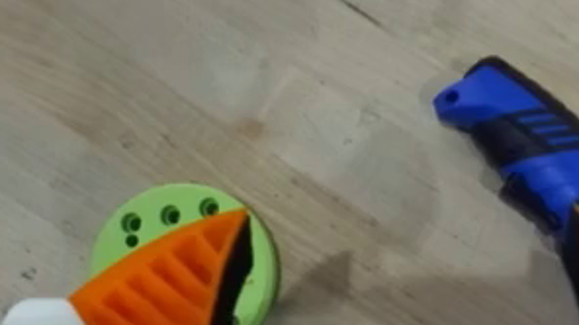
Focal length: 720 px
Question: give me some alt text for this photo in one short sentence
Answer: a wrist camera view of a round disc and a blue and black handheld tool on a worn wooden surface.

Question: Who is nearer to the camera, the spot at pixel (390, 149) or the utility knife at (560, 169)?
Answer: The utility knife at (560, 169)

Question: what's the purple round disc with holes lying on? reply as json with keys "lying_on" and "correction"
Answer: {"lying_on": "a wooden surface", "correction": "the round disc with holes is light green, not purple"}

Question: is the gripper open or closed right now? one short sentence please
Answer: the gripper is open, with its fingers far apart.

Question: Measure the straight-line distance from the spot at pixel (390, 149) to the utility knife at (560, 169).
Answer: 8.8 cm

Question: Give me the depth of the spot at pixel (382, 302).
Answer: 35.1 cm

